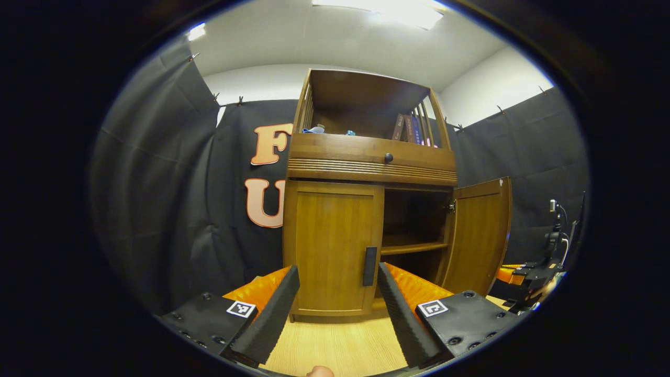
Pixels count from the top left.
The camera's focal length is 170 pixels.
Judging by eye, the cabinet at (367, 156) is forty-five centimetres from the camera.
The z-distance from the camera to point (346, 105) is eighty-one centimetres.
Looking through the camera, point (356, 91) is about sixty-nine centimetres away.
The camera is separated from point (322, 198) by forty-four centimetres.
The distance between the lens and point (361, 281) is forty-three centimetres.
